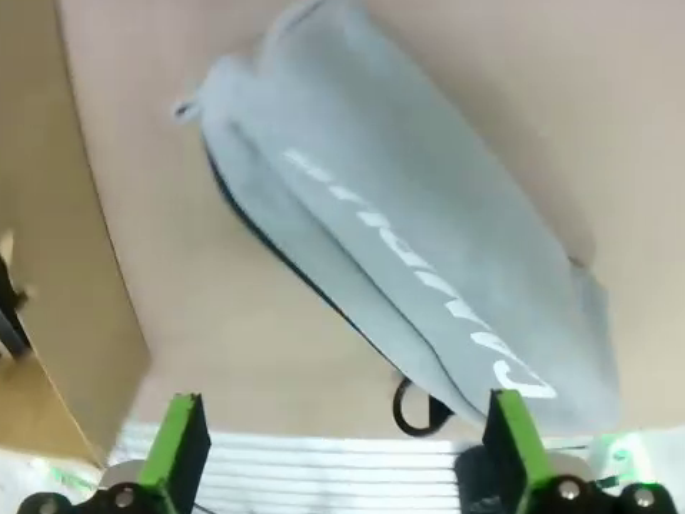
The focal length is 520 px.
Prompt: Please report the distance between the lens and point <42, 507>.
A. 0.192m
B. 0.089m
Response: B

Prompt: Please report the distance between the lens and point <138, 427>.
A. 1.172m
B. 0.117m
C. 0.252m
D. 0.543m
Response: D

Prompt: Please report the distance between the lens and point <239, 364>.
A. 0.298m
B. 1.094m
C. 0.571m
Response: A

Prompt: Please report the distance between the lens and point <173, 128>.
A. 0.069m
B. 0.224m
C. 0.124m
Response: B

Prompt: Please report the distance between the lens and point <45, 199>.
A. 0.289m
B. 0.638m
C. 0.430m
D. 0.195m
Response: D

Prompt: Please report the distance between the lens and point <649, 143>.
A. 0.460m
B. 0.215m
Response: B

